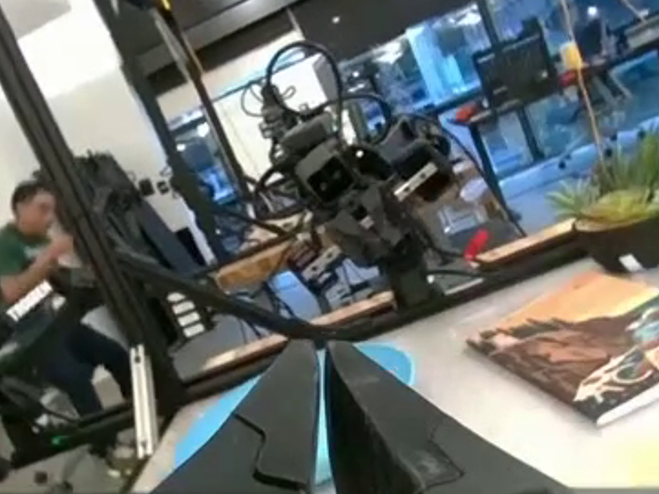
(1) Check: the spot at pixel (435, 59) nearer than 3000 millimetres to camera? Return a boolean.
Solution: False
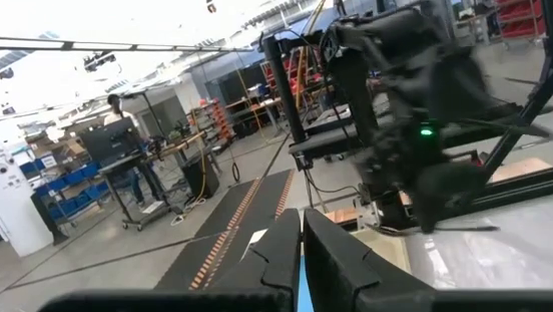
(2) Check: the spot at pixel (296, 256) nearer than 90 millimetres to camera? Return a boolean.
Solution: True
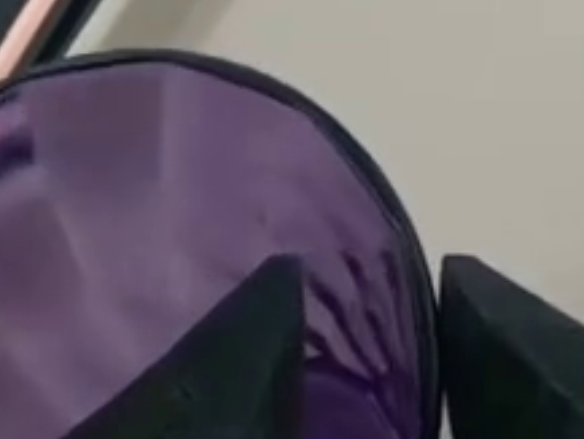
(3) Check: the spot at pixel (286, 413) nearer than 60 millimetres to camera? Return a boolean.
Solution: False
